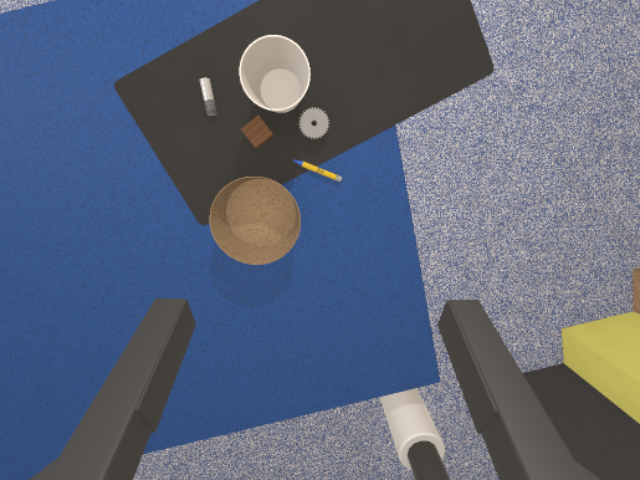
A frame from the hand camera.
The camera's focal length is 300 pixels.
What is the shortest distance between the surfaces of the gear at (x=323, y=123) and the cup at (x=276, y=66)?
About 0.5 inches.
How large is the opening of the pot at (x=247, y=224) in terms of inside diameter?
About 4.9 inches.
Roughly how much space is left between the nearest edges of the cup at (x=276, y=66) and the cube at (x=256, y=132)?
About 0.6 inches.
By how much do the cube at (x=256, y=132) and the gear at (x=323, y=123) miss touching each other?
About 1.6 inches.
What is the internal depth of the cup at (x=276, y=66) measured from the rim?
About 3.8 inches.
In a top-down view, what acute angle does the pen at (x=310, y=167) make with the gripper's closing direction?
About 22°.
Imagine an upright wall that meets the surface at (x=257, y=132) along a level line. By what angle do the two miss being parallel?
About 90°.
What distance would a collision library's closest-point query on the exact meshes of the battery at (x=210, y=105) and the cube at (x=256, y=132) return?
About 1.8 inches.
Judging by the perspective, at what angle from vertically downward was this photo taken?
About 17°.
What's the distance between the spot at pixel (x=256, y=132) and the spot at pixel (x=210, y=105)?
About 3.2 inches.
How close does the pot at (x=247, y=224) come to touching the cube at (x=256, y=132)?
About 1.7 inches.
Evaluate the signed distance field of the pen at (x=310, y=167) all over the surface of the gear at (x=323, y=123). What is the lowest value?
About 1.4 inches.
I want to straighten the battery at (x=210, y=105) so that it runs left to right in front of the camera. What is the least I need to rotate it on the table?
About 82°.
